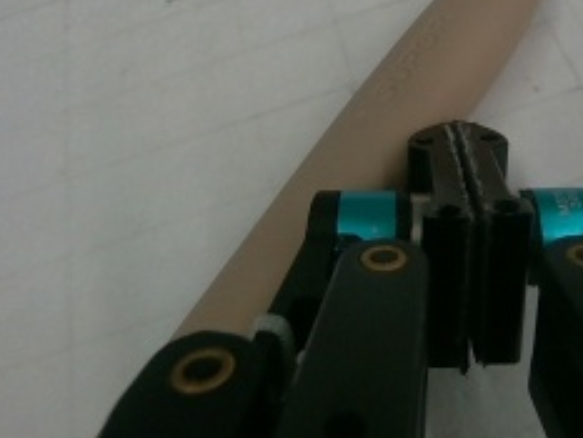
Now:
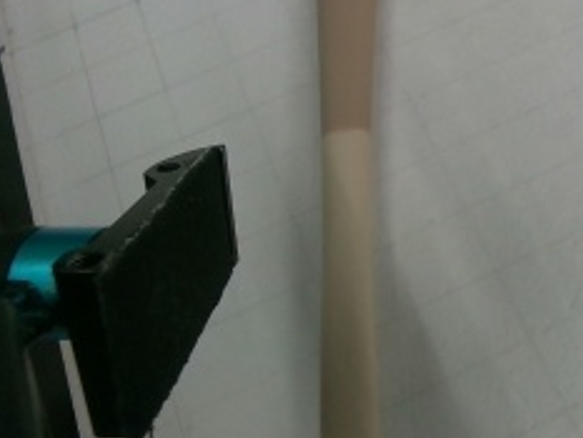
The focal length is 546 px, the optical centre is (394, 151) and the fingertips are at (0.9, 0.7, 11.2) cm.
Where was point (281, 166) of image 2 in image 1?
out of view
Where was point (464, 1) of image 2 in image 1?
[192, 117]
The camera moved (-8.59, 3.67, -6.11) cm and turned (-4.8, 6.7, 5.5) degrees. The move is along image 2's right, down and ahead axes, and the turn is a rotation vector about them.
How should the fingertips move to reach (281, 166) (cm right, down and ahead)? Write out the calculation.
Same point in image 1: out of view, so can't triangulate
Depth ≈ 16.4 cm
Right of the camera = (x - centre x) * depth / focal length = (281 - 394) * 16.4 / 546 = -3.4 cm
Down from the camera = (y - centre y) * depth / focal length = (166 - 151) * 16.4 / 546 = 0.5 cm
From the fingertips = (right, down, depth) - fingertips = (-3.4, 0.5, 16.4) - (0.9, 0.7, 11.2) = (-4.3, -0.2, 5.2) cm
Between the fingers? no
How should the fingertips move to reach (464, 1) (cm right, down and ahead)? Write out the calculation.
Same point in image 1: (192, 117)
Lens distortion: small
Without the rotation = (192, 117) rotated by (4.8, -6.7, -5.5) degrees = (109, 92)
Disparity in x = 109 - 464 = -355 px
Pixels from centre = 109 - 394 = -285 px
Depth = (focal length * move right - pixels from centre * move ahead) / disparity = (546 * (-8.59) - (-285) * (-6.11)) / (-355) = (-4690.14 - 1741.35) / (-355) = -6431.49 / (-355) = 18.1 cm
Right of the camera = (x - centre x) * depth / focal length = (464 - 394) * 18.1 / 546 = 2.3 cm
Down from the camera = (y - centre y) * depth / focal length = (1 - 151) * 18.1 / 546 = -5.0 cm
From the fingertips = (right, down, depth) - fingertips = (2.3, -5.0, 18.1) - (0.9, 0.7, 11.2) = (1.4, -5.7, 6.9) cm
Between the fingers? no
